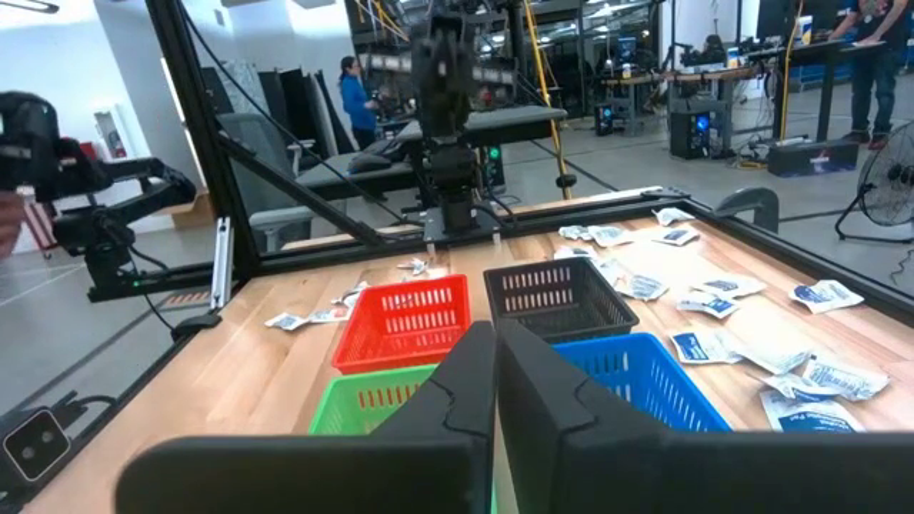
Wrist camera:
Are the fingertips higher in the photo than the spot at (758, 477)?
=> Yes.
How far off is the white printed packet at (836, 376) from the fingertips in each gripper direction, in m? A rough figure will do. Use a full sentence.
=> Relative to the gripper's fingertips, the white printed packet at (836, 376) is positioned 0.27 meters right, 0.15 meters down and 0.19 meters forward.
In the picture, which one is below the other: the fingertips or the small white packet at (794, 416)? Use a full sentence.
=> The small white packet at (794, 416) appears below the fingertips in the picture.
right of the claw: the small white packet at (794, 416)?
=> yes
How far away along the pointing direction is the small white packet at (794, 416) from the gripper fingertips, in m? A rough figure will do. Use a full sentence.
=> Along where the gripper points, the separation between its tips and the small white packet at (794, 416) is 0.16 meters.
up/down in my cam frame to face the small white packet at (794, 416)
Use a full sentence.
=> The gripper, to aim squarely at the small white packet at (794, 416), must move in the image down.
